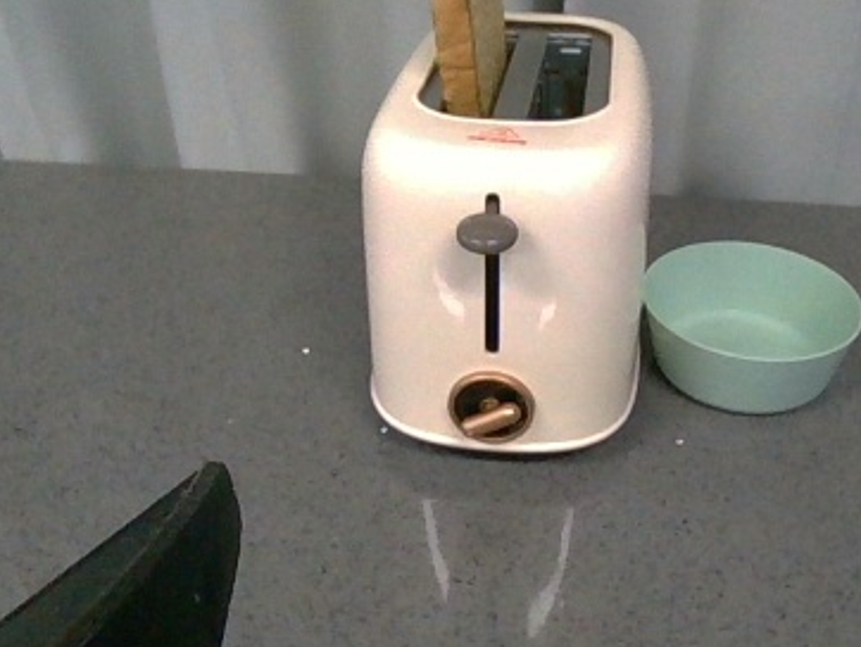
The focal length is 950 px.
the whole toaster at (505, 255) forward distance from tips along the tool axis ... 276 mm
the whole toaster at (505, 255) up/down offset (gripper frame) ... Down: 111 mm
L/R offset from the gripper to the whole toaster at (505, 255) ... Left: 15 mm
